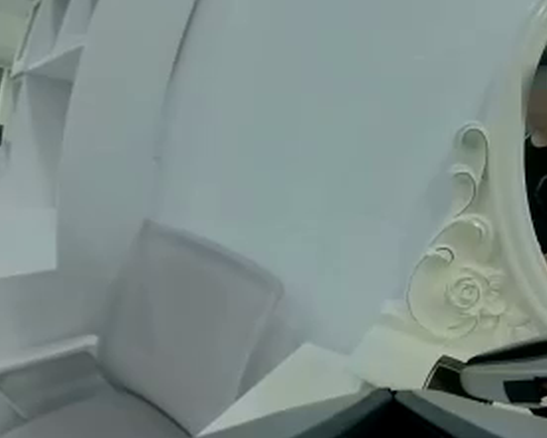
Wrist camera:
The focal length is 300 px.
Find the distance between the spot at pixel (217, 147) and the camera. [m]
0.718 m
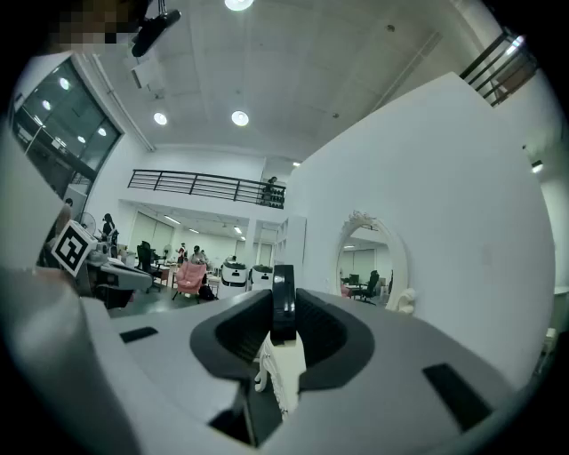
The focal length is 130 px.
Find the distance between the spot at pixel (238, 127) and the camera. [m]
3.955 m
